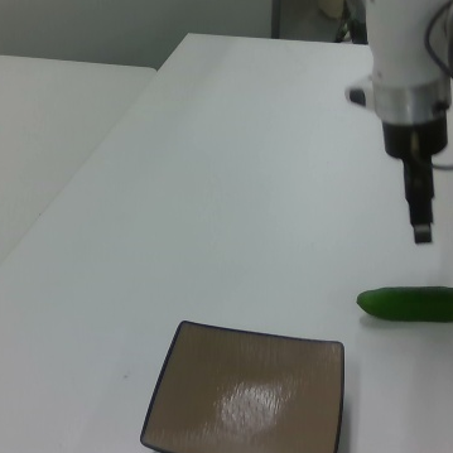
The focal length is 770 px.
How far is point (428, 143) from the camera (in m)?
0.930
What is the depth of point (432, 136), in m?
0.926
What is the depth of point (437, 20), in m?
0.850
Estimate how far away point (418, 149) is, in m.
0.935
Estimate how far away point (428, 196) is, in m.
0.932
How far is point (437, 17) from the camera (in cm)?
84.8
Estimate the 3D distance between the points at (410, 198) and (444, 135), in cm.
8.8
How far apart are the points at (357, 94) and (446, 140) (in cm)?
12.2
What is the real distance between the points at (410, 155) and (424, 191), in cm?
4.7
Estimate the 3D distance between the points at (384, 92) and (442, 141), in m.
0.101
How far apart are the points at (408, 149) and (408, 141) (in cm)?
1.0
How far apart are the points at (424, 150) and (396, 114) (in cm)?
6.2
